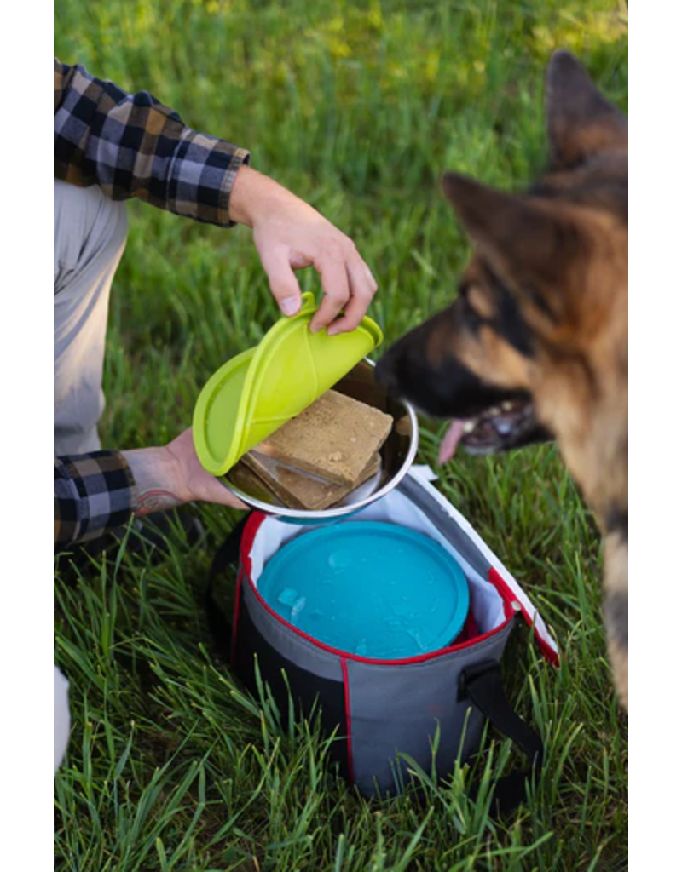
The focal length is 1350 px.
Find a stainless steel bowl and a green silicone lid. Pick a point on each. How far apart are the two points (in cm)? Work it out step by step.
Stainless steel bowl: at (367, 491), depth: about 111.4 cm
Green silicone lid: at (273, 385), depth: about 103.0 cm
Offset in the image plane: about 11.3 cm
Depth offset = 111.4 - 103.0 = 8.4 cm
Distance = sqrt(offset in the image plane^2 + depth offset^2) = sqrt(11.3^2 + 8.4^2) = 14.1 cm
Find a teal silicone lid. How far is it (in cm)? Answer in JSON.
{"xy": [369, 589], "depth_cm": 115.5}
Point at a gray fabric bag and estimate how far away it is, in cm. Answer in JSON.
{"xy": [402, 687], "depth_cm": 103.3}
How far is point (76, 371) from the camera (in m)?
1.217
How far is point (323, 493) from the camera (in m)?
1.086
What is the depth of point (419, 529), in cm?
121.3
